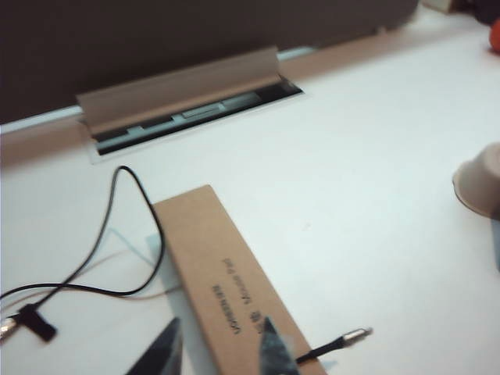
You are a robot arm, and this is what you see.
claw tip to the brown cardboard box @ <231, 293> distance (centimetres)	21
